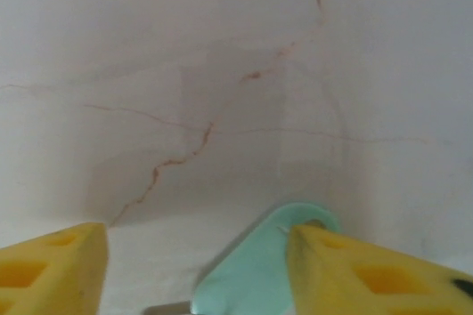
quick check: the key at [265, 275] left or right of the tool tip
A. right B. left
A.

